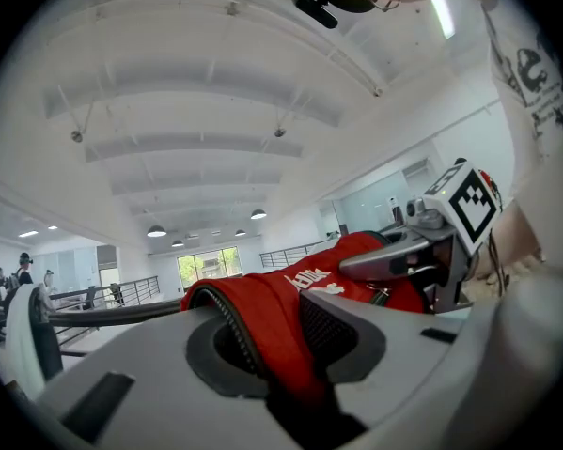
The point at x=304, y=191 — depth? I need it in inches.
Approx. 177.3 inches.
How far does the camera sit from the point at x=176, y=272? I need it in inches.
Approx. 239.4 inches.
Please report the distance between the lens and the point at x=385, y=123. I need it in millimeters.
Approx. 2130 millimeters.
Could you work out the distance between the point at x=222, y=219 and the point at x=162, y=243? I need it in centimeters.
Approx. 324.1 centimeters.
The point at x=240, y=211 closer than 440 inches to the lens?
Yes.
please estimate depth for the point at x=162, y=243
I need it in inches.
Approx. 219.9 inches.
